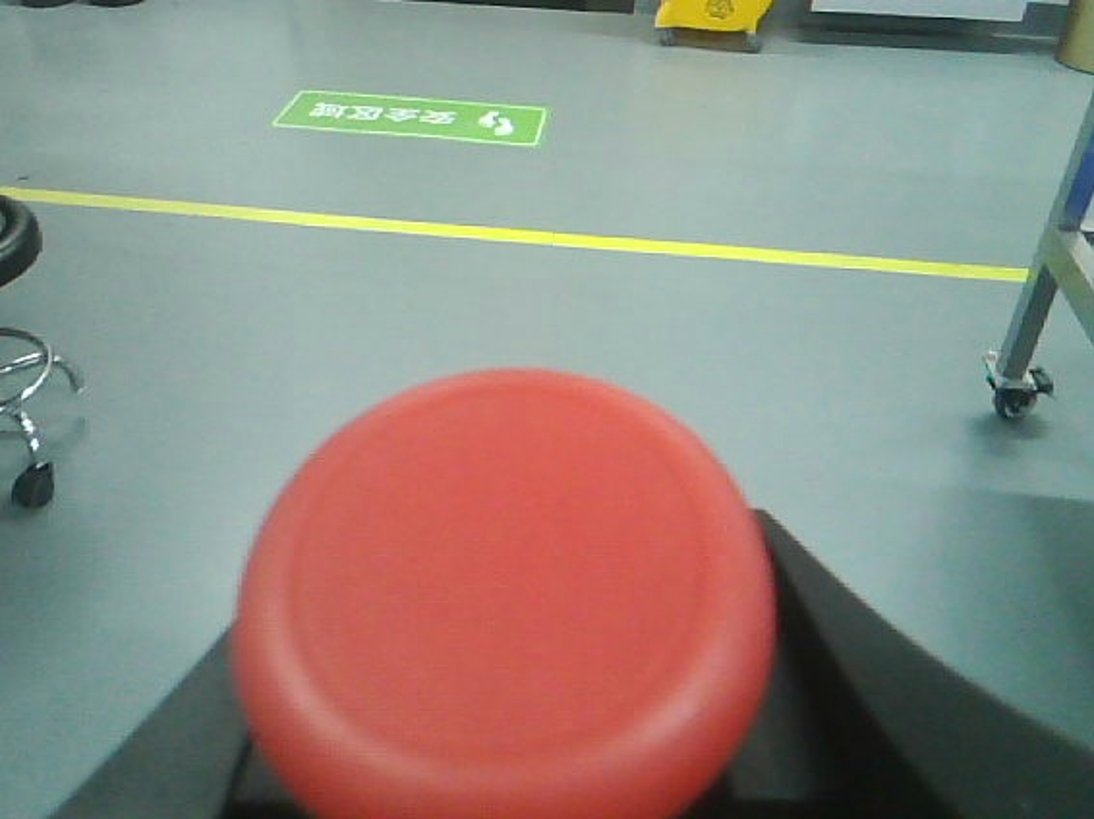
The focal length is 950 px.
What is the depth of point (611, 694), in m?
0.072
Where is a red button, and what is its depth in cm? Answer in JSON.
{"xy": [505, 617], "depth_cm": 7.8}
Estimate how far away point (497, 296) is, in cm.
205.5
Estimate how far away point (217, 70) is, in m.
3.134
